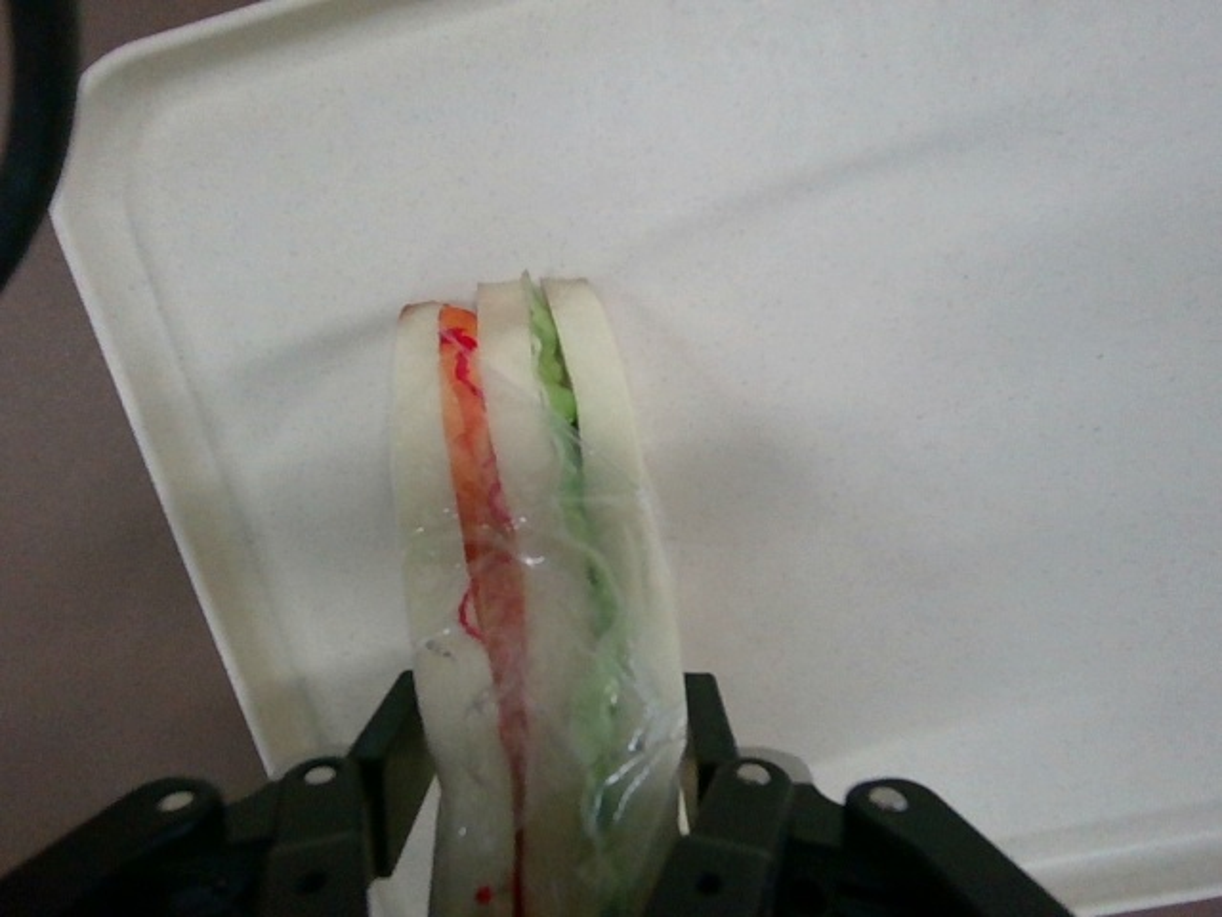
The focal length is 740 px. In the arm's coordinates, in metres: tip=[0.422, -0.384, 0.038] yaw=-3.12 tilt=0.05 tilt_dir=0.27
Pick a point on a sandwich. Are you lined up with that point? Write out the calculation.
Sandwich: pixel (526, 614)
Going straight down, the gripper lands at: (561, 705)
Gap right in the picture ≈ 0.000 m
Gap up in the picture ≈ 0.035 m
Picture right, in the arm's axes = (cos(yaw), sin(yaw)) = (cos(-3.12), sin(-3.12)) = (-1.000, -0.022)
Picture up, in the arm's axes = (-sin(yaw), cos(yaw)) = (0.022, -1.000)
Move = gap right × picture right + gap up × picture up = 0.000 × (-1.000, -0.022) + 0.035 × (0.022, -1.000) = (0.001, -0.035) m
New position = tip + move = (0.422, -0.384) + (0.001, -0.035) = (0.423, -0.419) m
Length of the move = √(0.001² + (-0.035)²) = 0.035 m
Lined up (within 0.02 m)? 0.035 ≥ 0.02, so no
